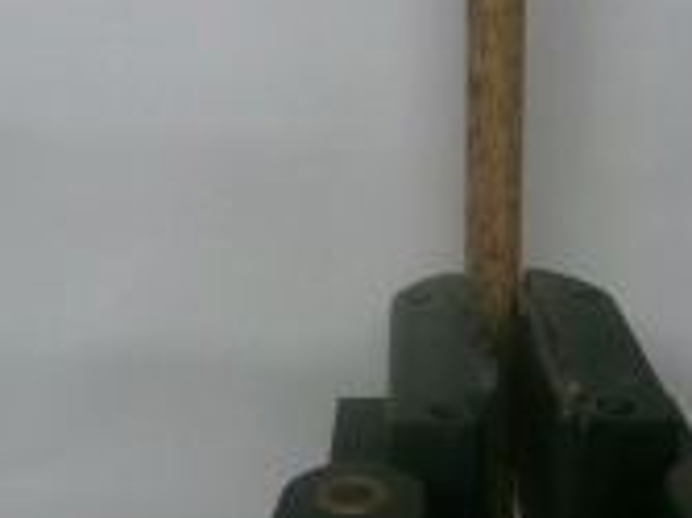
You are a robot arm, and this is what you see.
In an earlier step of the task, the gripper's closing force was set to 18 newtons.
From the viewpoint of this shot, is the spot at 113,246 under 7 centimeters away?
no
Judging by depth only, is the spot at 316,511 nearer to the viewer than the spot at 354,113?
yes
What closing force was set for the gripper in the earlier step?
18 newtons
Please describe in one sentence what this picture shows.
A thin, brown, wooden-looking stick stands upright between the two dark jaws of a gripper against a plain, light grey background.
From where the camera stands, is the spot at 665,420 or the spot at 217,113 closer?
the spot at 665,420
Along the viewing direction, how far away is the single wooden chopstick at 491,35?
9 centimeters
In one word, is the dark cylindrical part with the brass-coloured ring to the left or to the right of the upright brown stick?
Left
